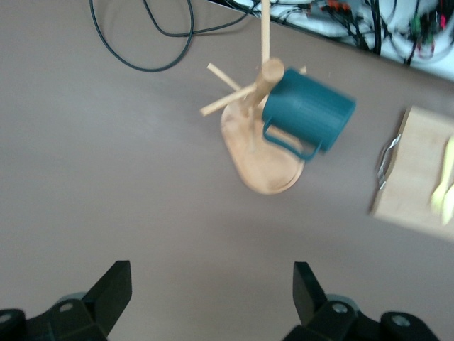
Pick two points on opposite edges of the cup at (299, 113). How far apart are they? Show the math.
Physical size: about 9.6 cm
Edges: (268, 96), (338, 135)
Apparent size = sqrt((338 - 268)^2 + (135 - 96)^2) = 80 px
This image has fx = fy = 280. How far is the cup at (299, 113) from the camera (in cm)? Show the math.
Distance = focal length * physical size / apparent size = 280 * 9.6 / 80 = 33.6 cm
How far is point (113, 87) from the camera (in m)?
0.553
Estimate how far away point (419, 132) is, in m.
0.583
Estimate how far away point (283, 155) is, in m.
0.576
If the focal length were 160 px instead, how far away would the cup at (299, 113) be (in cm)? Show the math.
Distance = focal length * physical size / apparent size = 160 * 9.6 / 80 = 19.2 cm
